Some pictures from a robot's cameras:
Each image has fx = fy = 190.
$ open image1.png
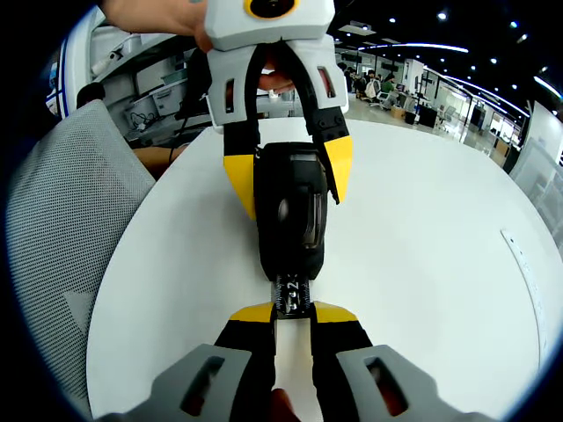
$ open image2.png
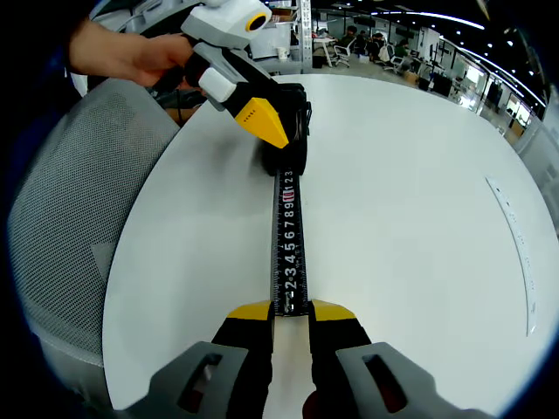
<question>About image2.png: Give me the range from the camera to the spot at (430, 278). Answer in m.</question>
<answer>0.122</answer>
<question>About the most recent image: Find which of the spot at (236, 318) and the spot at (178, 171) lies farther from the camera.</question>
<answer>spot at (178, 171)</answer>
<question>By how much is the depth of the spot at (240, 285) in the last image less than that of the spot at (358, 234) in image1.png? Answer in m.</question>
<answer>0.035</answer>
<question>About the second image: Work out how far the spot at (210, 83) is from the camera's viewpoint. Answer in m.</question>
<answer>0.114</answer>
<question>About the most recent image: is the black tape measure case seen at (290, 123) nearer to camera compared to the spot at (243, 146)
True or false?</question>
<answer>true</answer>
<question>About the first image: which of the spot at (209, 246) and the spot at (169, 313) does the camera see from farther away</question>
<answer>spot at (209, 246)</answer>
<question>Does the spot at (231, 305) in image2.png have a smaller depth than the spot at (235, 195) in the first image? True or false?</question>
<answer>true</answer>
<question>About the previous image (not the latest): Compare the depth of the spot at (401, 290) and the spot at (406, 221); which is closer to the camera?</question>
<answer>spot at (401, 290)</answer>
